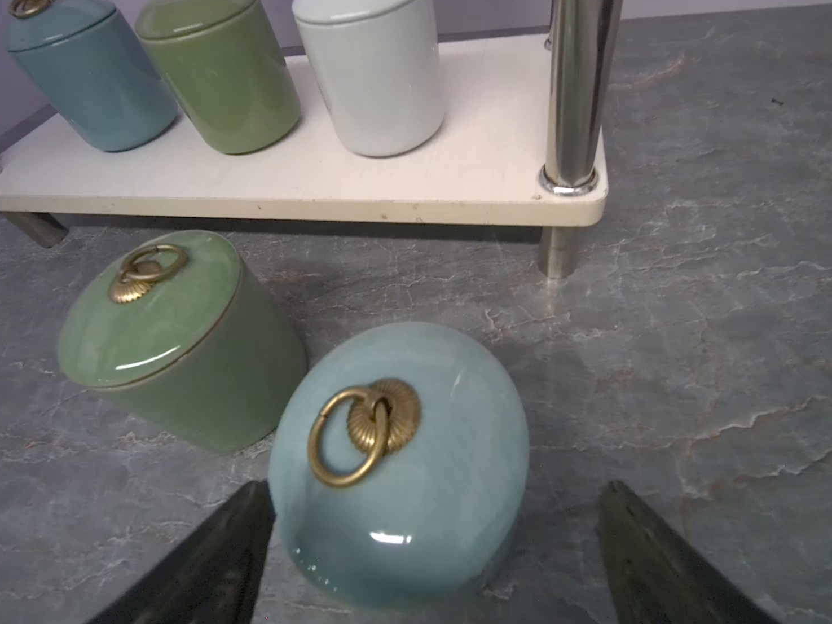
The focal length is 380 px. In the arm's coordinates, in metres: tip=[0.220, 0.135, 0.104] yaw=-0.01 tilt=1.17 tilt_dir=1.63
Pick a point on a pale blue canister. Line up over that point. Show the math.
Pale blue canister: pixel (394, 465)
Where the gripper would land: (431, 507)
Offset right in the picture ≈ -0.010 m
Offset up in the picture ≈ 0.009 m
Picture right, in the arm's axes = (cos(yaw), sin(yaw)) = (cos(-0.01), sin(-0.01)) = (1.000, -0.010)
Picture up, in the arm's axes = (-sin(yaw), cos(yaw)) = (0.010, 1.000)
Move = offset right * picture right + offset up * picture up = -0.010 * (1.000, -0.010) + 0.009 * (0.010, 1.000) = (-0.010, 0.009) m
New position = tip + move = (0.220, 0.135) + (-0.010, 0.009) = (0.210, 0.144) m
Length of the move = sqrt((-0.010)^2 + 0.009^2) = 0.013 m
Lined up already (within 0.02 m)? 0.013 < 0.02, so yes
